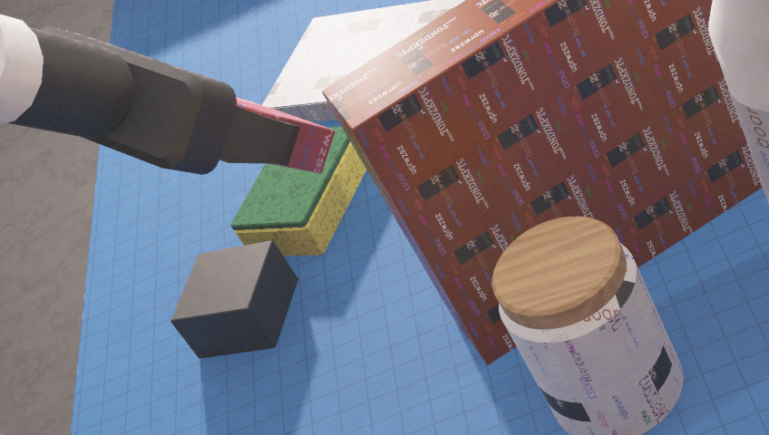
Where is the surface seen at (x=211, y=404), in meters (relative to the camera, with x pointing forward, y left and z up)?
(0.969, 0.120, -0.130)

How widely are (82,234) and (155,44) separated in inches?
56.19

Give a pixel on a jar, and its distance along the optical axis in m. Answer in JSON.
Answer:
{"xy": [588, 328], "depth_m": 0.733}

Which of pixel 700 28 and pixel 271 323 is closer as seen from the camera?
pixel 700 28

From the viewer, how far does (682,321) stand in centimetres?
84.1

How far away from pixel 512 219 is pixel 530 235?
0.188 ft

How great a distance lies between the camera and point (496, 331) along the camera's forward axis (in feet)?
2.858

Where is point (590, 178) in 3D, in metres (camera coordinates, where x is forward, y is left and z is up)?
(0.839, -0.124, 0.023)

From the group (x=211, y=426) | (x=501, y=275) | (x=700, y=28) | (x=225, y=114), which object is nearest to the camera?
(x=225, y=114)

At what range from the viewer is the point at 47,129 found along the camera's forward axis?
675 mm

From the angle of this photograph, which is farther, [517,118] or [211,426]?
[211,426]

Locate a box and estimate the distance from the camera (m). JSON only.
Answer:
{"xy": [235, 300], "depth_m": 0.970}

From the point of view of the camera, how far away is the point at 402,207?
0.800 m

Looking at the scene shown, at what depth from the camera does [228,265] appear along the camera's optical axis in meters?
1.003

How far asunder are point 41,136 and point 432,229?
2.468 m

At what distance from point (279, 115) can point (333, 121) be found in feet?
1.150

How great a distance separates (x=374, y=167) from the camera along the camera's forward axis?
0.779 metres

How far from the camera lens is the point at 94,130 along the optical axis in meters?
0.693

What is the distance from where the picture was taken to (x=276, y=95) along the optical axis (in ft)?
3.914
